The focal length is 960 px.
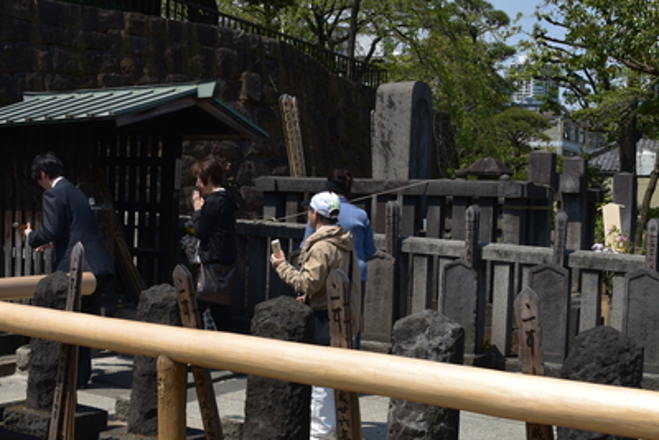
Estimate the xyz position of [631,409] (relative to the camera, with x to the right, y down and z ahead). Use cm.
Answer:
(81, 51, 254)

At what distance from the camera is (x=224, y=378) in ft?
25.2

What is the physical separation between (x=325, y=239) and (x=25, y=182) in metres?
4.35

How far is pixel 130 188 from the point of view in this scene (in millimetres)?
10026

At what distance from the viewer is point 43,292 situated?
4.76 m

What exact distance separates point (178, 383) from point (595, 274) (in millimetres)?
4681

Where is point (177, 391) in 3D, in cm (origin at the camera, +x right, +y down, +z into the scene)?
(-58, 65, 361)

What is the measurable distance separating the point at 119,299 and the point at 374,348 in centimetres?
250

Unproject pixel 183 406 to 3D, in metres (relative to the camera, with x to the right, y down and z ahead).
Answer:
(-0.56, 0.72, 3.64)

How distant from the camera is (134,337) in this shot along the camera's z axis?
3.64 m

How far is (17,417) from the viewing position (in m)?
4.85

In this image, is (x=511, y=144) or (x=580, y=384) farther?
(x=511, y=144)

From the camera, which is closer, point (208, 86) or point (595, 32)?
point (208, 86)

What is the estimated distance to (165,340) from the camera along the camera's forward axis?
355cm

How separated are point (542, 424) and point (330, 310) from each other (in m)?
1.00

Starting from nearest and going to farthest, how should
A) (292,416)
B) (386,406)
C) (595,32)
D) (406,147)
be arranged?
1. (292,416)
2. (386,406)
3. (406,147)
4. (595,32)

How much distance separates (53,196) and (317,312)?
7.07ft

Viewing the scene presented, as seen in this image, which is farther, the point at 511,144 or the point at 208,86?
the point at 511,144

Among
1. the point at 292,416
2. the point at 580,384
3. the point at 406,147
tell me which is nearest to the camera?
the point at 580,384

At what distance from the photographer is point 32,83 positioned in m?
14.0

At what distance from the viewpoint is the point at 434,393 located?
287cm

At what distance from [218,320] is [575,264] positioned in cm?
280

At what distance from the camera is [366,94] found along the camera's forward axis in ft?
79.7
